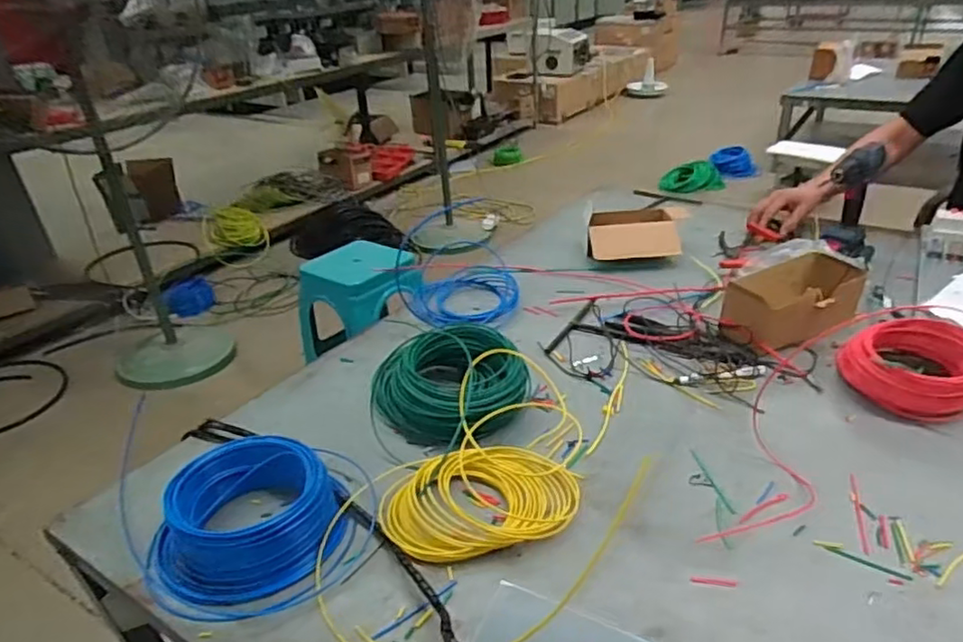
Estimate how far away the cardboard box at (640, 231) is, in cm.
135.0
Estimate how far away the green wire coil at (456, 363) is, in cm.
92.1
